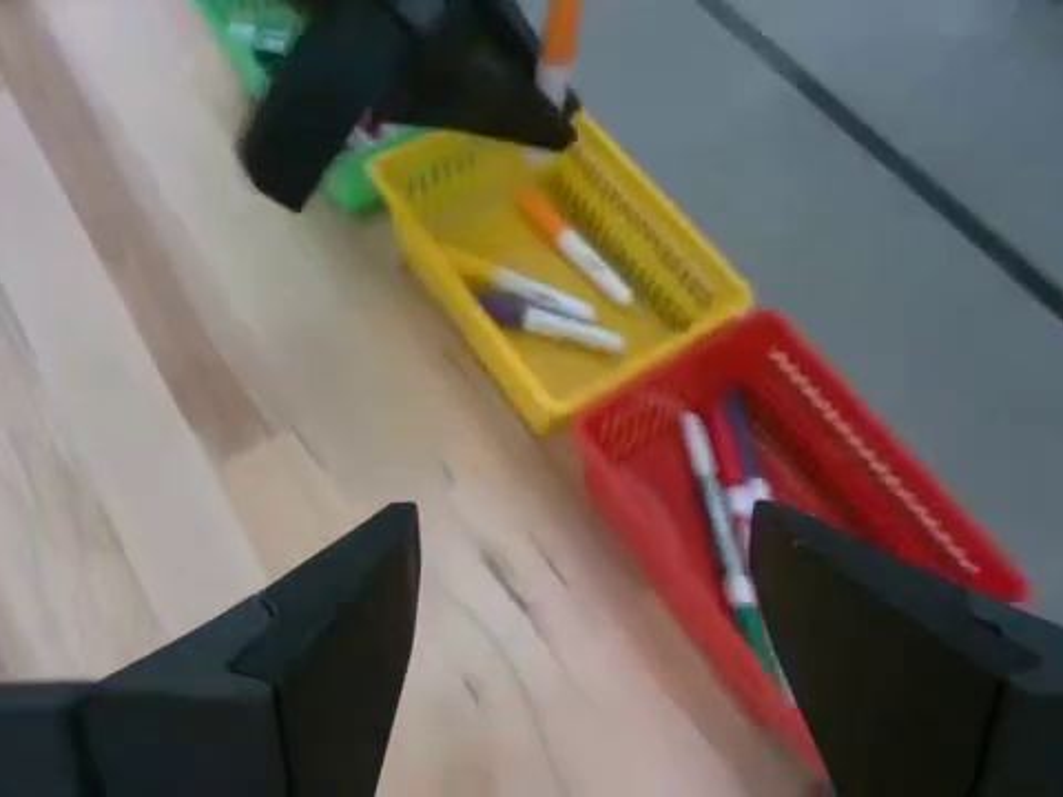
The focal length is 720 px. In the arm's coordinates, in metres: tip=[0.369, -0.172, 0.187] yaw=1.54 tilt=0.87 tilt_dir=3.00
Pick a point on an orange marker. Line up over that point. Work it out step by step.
Orange marker: pixel (541, 213)
Going straight down, the gripper lands at: (477, 691)
Error right in the image ~ 0.027 m
Error up in the image ~ 0.239 m
Image right, in the arm's axes = (cos(yaw), sin(yaw)) = (cos(1.54), sin(1.54)) = (0.031, 1.000)
Image up, in the arm's axes = (-sin(yaw), cos(yaw)) = (-1.000, 0.031)
Move = error right * image right + error up * image up = 0.027 * (0.031, 1.000) + 0.239 * (-1.000, 0.031) = (-0.238, 0.034) m
Goal = tip + move = (0.369, -0.172) + (-0.238, 0.034) = (0.131, -0.138) m
Length of the move = sqrt((-0.238)**2 + 0.034**2) = 0.240 m
Lined up to begin with (within 0.02 m)? 0.240 >= 0.02, so no
